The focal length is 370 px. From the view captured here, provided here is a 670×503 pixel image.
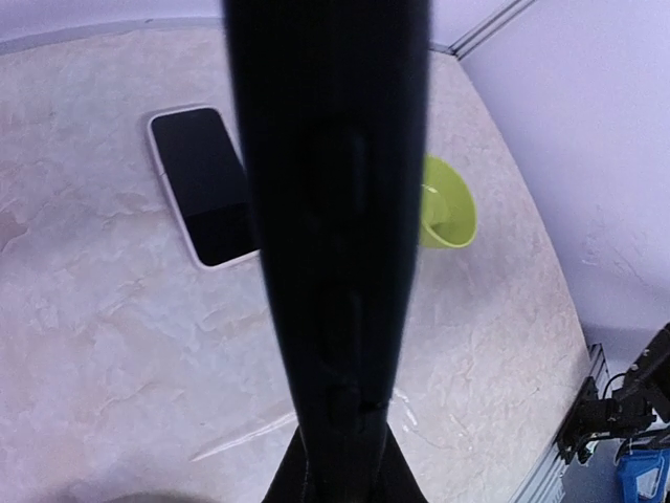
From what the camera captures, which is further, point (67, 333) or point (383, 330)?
point (67, 333)

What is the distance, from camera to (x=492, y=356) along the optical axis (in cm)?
44.3

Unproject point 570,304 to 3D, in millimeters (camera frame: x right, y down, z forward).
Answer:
(459, 102, 623)

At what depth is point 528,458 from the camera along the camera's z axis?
0.43m

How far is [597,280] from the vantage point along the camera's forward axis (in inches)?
25.57

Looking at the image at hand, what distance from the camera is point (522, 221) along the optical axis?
1.954 ft

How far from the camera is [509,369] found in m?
0.46

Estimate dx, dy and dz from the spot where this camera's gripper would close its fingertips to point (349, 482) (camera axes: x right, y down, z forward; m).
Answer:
(0.001, -0.008, -0.035)

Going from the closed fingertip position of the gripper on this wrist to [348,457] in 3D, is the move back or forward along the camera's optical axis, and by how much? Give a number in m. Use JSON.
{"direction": "back", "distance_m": 0.038}

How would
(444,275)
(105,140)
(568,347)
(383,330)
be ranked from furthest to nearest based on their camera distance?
(568,347) → (444,275) → (105,140) → (383,330)

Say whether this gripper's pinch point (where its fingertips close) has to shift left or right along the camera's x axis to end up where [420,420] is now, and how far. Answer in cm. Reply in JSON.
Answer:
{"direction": "right", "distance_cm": 8.6}

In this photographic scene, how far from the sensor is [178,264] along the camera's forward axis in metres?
0.28

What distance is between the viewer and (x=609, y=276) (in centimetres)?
62.5

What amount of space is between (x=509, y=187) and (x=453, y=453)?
456 mm

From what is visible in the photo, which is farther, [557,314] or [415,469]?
[557,314]

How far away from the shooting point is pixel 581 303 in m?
0.69

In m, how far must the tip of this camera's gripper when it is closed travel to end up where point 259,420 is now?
0.20

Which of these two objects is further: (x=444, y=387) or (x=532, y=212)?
(x=532, y=212)

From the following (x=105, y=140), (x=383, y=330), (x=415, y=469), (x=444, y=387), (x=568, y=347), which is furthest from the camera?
(x=568, y=347)

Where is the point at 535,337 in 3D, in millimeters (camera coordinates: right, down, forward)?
(314, 135, 516)

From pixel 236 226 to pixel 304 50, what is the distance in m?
0.28

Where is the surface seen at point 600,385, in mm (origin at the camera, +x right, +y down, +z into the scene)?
(573, 288, 624)

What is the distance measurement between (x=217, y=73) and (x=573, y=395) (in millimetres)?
746

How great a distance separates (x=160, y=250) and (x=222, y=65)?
220mm

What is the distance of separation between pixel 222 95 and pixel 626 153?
0.69m

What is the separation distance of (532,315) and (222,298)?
47.1cm

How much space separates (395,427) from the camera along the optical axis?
0.33 m
